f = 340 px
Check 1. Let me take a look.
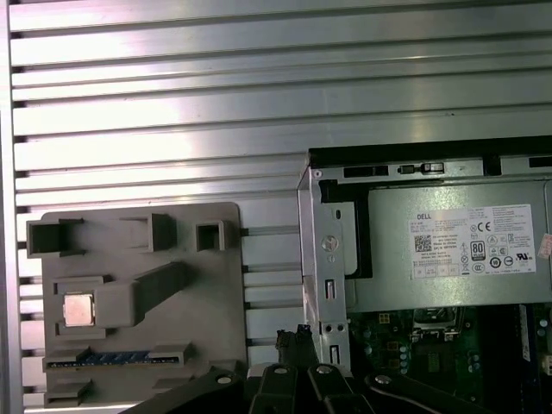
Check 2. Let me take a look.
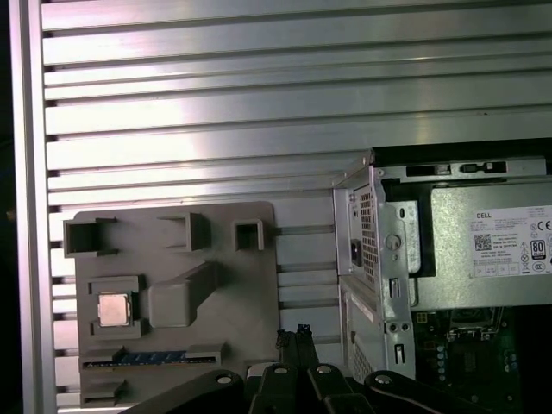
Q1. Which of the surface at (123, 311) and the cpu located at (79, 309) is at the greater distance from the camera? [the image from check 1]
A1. The cpu located at (79, 309).

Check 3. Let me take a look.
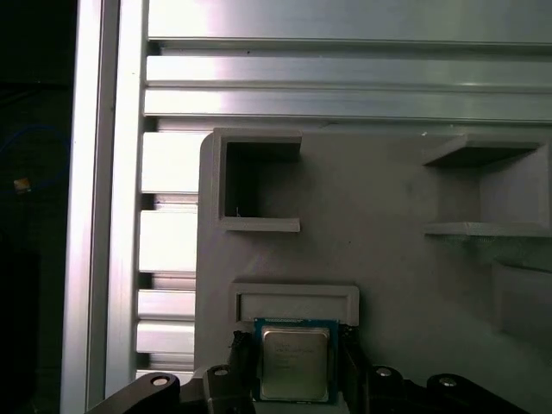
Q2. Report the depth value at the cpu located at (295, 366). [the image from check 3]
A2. 5.8 inches.

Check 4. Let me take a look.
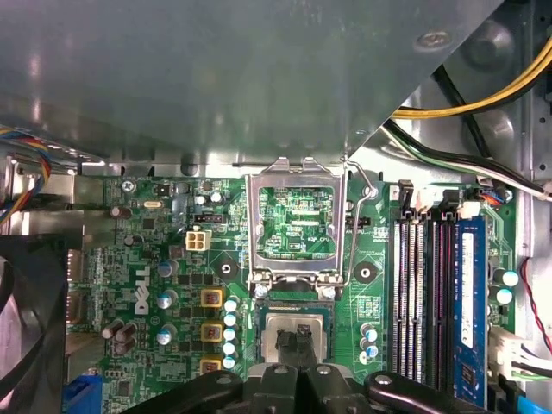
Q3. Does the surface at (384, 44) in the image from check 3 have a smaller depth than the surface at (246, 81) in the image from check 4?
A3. Nope.

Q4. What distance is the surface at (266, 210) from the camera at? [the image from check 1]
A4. 14.7 inches.

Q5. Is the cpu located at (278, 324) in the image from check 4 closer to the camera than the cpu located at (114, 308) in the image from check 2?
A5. Yep.

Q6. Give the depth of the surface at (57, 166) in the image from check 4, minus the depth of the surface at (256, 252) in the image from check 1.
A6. -7.6 inches.

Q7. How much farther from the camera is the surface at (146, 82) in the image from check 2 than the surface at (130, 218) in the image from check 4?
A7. 7.6 inches.

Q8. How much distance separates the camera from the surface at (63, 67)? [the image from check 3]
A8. 41.3 inches.

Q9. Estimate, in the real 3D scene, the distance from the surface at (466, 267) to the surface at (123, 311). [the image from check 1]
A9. 8.8 inches.

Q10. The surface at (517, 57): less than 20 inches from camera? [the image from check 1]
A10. Yep.

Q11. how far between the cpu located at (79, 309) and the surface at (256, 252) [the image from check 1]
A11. 7.7 inches.

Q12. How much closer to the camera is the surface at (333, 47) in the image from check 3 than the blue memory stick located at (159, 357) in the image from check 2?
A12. 6.9 inches.

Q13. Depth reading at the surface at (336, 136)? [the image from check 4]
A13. 4.9 inches.

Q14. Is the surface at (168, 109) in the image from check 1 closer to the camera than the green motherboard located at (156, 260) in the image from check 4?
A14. Nope.

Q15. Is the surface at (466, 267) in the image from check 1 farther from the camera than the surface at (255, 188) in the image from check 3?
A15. Yep.

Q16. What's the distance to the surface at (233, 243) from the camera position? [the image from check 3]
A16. 6.5 inches.

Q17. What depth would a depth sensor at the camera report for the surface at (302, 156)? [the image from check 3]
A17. 6.5 inches.

